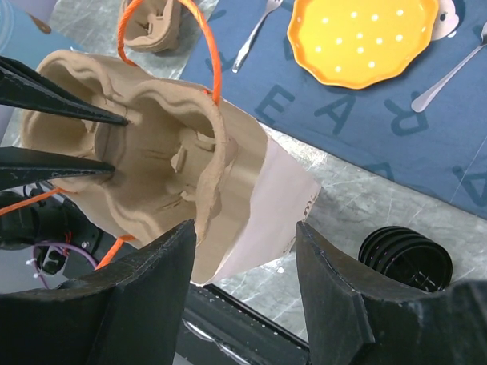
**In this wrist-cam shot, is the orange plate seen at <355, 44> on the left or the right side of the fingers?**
right

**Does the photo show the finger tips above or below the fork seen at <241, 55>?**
below

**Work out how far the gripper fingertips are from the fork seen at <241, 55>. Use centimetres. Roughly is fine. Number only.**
43

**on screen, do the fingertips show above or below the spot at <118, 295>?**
above

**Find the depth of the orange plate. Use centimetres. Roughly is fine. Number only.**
45

